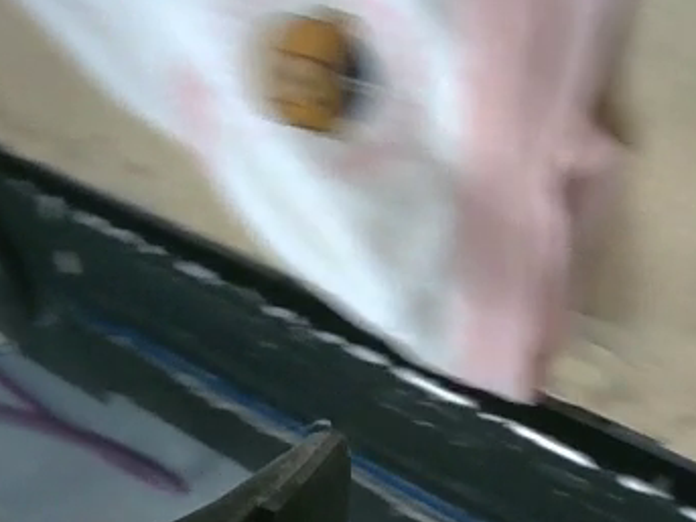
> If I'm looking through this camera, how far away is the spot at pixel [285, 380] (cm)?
31.8 centimeters
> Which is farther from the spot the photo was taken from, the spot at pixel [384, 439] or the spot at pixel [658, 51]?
The spot at pixel [384, 439]
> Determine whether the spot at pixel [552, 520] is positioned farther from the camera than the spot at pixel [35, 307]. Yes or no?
No
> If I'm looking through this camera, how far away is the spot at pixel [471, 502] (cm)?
28.5 centimeters
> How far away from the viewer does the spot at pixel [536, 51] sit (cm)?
17.0 centimeters
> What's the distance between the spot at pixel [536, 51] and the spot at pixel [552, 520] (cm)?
15.1 centimeters
